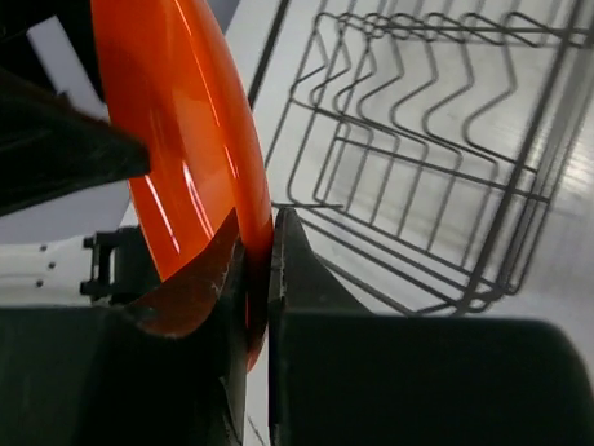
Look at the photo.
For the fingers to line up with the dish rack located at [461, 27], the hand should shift 15 cm to the right.
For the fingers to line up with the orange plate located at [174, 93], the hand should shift 3 cm to the left.
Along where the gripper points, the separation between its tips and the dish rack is 27 cm.
